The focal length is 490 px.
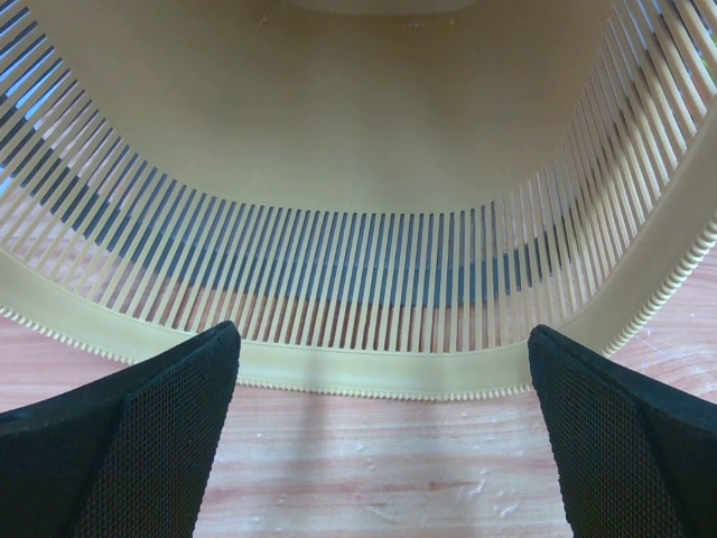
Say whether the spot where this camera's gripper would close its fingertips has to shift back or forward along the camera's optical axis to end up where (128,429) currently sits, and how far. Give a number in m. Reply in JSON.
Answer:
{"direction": "back", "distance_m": 0.061}

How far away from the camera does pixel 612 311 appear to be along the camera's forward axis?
0.152 metres

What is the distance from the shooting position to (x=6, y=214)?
20.3 cm

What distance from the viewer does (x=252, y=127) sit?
0.983 ft

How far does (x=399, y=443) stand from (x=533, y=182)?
0.142 meters

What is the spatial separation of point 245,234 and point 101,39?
0.114 meters

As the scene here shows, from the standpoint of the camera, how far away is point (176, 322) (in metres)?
0.247

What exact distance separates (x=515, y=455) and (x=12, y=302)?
220mm

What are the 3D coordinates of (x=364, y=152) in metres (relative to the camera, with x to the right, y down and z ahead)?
(0.004, -0.071, 0.296)

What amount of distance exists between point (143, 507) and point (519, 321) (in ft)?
0.541

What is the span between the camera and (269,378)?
0.757ft

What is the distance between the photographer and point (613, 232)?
0.514 feet

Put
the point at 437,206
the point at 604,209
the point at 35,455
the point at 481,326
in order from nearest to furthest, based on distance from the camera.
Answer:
the point at 35,455 < the point at 604,209 < the point at 481,326 < the point at 437,206

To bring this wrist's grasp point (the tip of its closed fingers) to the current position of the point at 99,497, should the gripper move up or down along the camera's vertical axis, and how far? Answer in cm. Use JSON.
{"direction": "down", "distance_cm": 1.7}

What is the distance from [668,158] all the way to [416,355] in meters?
0.135

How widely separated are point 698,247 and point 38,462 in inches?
5.40

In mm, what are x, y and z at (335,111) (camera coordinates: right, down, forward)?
(-14, -101, 313)

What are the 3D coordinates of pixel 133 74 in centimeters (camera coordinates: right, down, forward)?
(-11.5, -10.0, 25.5)

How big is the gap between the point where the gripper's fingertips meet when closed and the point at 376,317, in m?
0.090

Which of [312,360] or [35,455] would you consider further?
[312,360]

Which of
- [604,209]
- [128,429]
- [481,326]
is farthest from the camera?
[481,326]

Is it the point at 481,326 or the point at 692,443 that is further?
the point at 481,326

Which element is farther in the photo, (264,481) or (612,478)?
(264,481)

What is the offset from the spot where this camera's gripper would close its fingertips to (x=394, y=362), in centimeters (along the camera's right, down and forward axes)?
(0.9, 2.4, 7.6)

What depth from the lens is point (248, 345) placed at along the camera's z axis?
9.40 inches

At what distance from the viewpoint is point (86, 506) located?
0.077 metres

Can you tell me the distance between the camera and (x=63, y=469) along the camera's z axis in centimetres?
7.2
